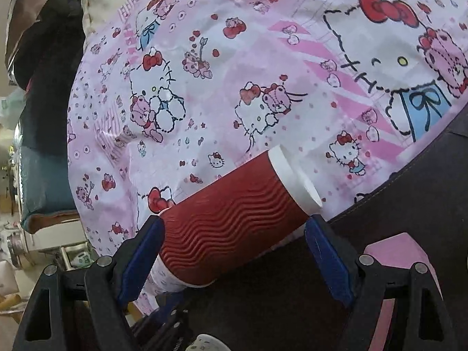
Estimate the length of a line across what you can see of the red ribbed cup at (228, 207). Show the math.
Physical size ≈ 6.7 cm
Endpoints: (213, 182), (257, 256)
Size in the image = sqrt((257 - 213)^2 + (256 - 182)^2) = 86 px
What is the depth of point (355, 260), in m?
0.068
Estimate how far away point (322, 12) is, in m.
0.148
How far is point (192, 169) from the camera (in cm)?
24.0
